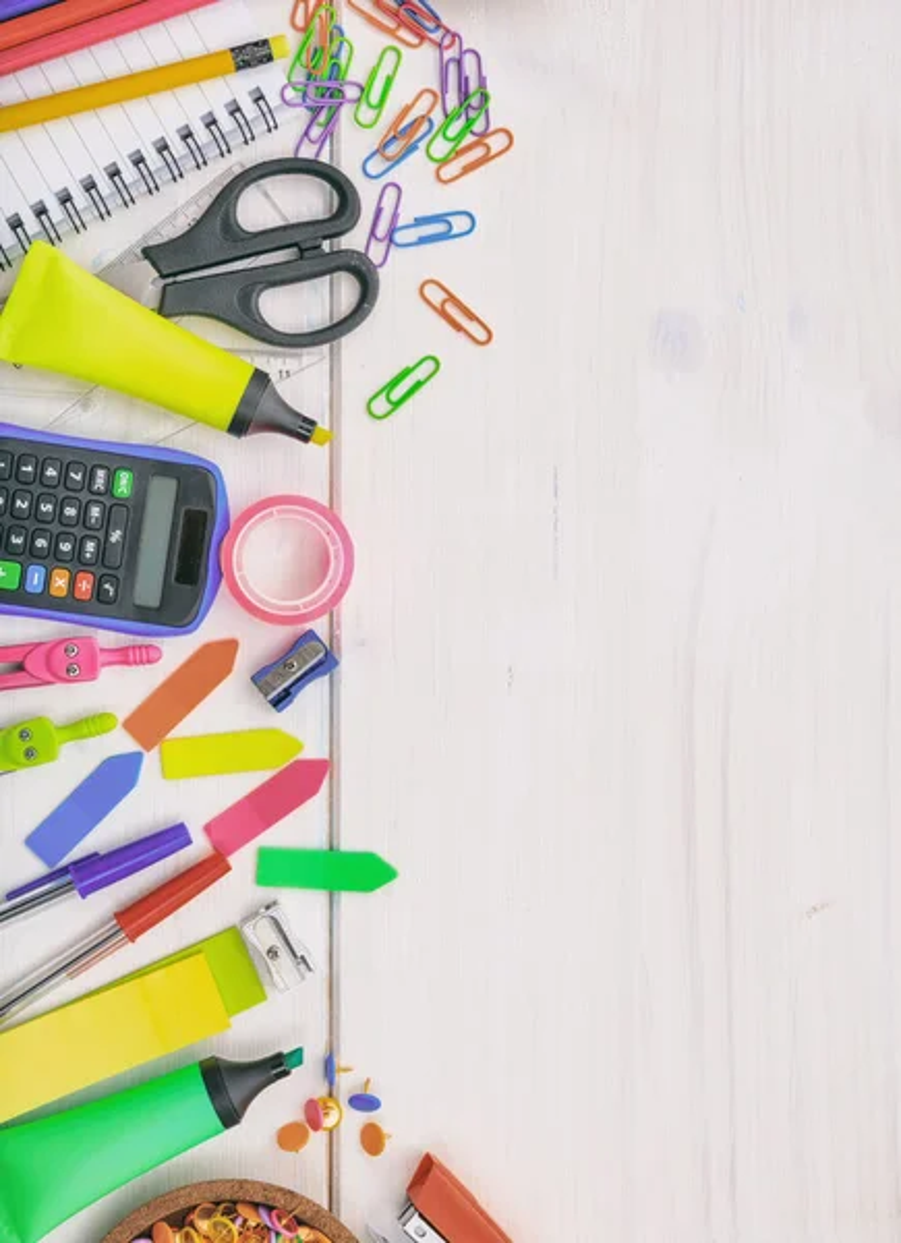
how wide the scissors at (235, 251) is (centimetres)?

roughly 5.8 centimetres

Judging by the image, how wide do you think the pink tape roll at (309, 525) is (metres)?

My estimate is 0.043 metres.

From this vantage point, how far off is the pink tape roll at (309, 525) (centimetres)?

The camera is 75.4 centimetres from the pink tape roll at (309, 525).

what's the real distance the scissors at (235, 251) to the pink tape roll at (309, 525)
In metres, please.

I'd say 0.094 metres.

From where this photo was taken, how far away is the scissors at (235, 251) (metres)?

About 0.749 metres from the camera.

